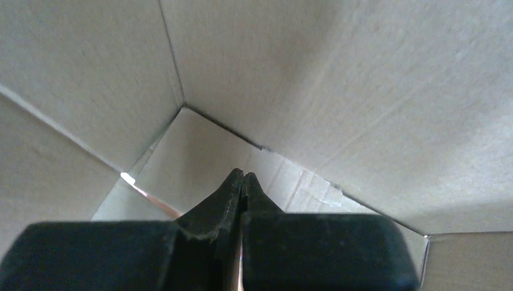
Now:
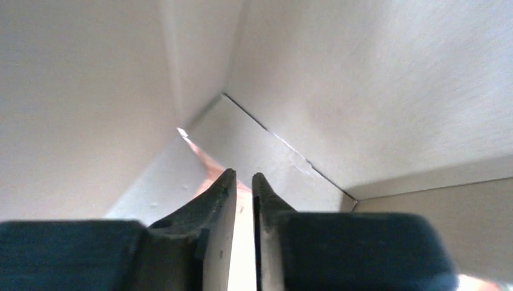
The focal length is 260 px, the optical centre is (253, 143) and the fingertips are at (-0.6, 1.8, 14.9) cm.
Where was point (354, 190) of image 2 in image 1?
[414, 223]
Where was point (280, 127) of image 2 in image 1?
[280, 142]
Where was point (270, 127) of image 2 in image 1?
[264, 143]
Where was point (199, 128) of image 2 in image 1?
[163, 150]
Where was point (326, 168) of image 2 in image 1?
[366, 194]
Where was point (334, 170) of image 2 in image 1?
[375, 197]
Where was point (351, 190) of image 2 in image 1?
[410, 223]
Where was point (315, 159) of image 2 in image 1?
[346, 182]
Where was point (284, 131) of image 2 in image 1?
[288, 147]
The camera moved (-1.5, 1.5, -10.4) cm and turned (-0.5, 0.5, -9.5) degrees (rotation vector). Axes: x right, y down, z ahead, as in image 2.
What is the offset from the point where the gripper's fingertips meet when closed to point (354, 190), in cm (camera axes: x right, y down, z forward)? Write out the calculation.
Same point in image 1: (414, 223)
Lens distortion: small
With the camera's turn undone = (414, 223) rotated by (0.5, -0.5, 9.5) degrees = (395, 245)
Parallax in y = 245 − 190 = 55 px
Pixels from centre = 245 − 143 = 102 px
Depth = (focal length × move down − pixels from centre × move ahead) / parallax = (260 × 1.5 − 102 × (-10.4)) / 55 = (390 − (-1060.8)) / 55 = 1450.8 / 55 = 26.4 cm
Right of the camera = (x − centre x) × depth / focal length = (354 − 253) × 26.4 / 260 = 10.3 cm
Down from the camera = (y − centre y) × depth / focal length = (190 − 143) × 26.4 / 260 = 4.8 cm
From the fingertips = (right, down, depth) − fingertips = (10.3, 4.8, 26.4) − (-0.6, 1.8, 14.9) = (10.9, 3.0, 11.5) cm
Is that point where the fingertips would close? no
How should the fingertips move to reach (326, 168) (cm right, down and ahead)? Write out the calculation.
Same point in image 1: (366, 194)
Lens distortion: small
With the camera's turn undone = (366, 194) rotated by (0.5, -0.5, 9.5) degrees = (353, 209)
Parallax in y = 209 − 168 = 41 px
Pixels from centre = 209 − 143 = 66 px
Depth = (focal length × move down − pixels from centre × move ahead) / parallax = (260 × 1.5 − 66 × (-10.4)) / 41 = (390 − (-686.4)) / 41 = 1076.4 / 41 = 26.3 cm
Right of the camera = (x − centre x) × depth / focal length = (326 − 253) × 26.3 / 260 = 7.4 cm
Down from the camera = (y − centre y) × depth / focal length = (168 − 143) × 26.3 / 260 = 2.5 cm
From the fingertips = (right, down, depth) − fingertips = (7.4, 2.5, 26.3) − (-0.6, 1.8, 14.9) = (8.0, 0.7, 11.4) cm
Is that point where the fingertips would close? no
